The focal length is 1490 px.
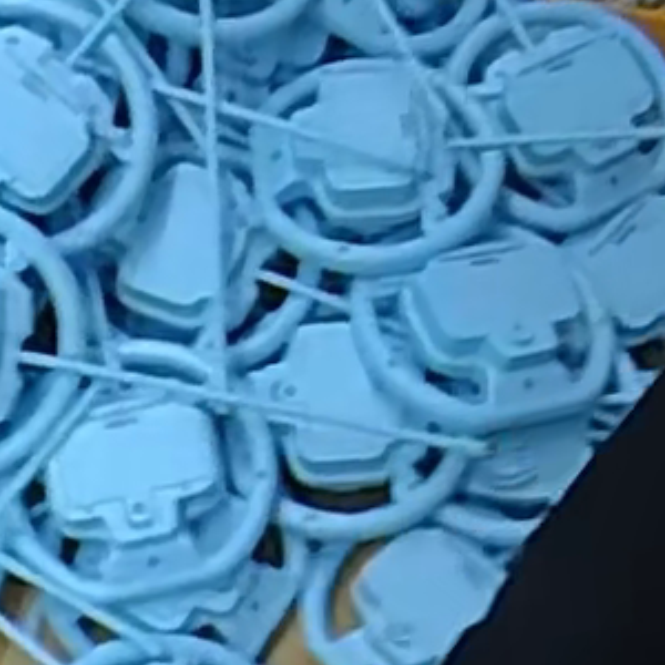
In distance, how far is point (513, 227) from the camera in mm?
640

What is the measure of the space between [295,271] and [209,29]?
0.10m

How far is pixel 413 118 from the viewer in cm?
61.6

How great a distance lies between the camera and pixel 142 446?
55.5 centimetres

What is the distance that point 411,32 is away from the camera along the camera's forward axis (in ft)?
2.24

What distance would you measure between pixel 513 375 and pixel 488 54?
0.546ft

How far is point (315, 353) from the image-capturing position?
1.978 feet

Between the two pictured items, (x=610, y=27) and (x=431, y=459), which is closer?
(x=431, y=459)

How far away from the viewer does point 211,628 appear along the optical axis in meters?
0.57

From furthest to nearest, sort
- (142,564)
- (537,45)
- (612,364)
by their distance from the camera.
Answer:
(537,45), (612,364), (142,564)

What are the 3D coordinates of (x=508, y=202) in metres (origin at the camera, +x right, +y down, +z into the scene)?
(0.074, -0.055, 0.641)

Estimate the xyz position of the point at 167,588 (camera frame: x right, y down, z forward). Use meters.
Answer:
(-0.062, 0.096, 0.551)

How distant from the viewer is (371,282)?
60.9 cm

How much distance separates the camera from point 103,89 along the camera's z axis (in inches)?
23.12

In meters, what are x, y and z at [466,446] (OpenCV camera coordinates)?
(0.052, 0.045, 0.582)

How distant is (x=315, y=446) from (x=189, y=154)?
0.14 m

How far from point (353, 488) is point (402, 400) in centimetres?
4.1

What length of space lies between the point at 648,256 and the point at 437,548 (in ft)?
0.55

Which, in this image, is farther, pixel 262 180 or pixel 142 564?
pixel 262 180

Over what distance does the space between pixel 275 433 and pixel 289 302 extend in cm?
6.1

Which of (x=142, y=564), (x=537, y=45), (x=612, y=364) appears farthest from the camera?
(x=537, y=45)

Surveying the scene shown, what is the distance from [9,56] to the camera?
1.870 feet

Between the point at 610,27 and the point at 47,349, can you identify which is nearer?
the point at 47,349
